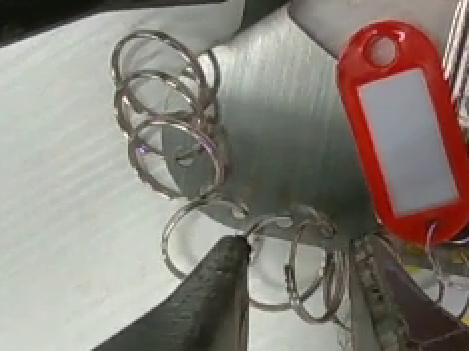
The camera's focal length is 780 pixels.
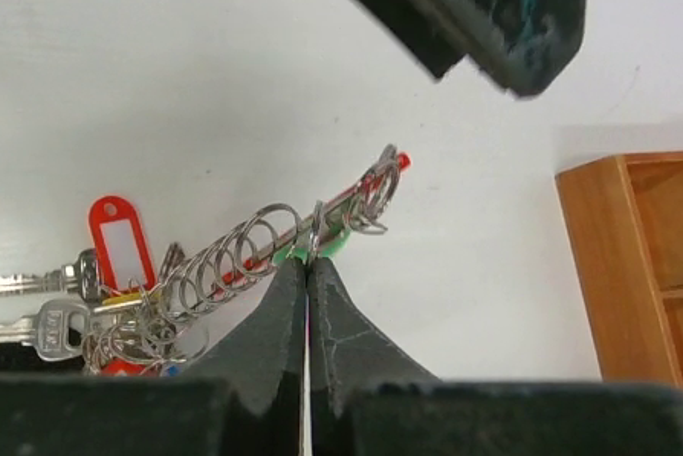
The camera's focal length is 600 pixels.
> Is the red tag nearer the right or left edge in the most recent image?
Left.
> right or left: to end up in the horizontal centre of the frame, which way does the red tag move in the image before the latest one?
Left.
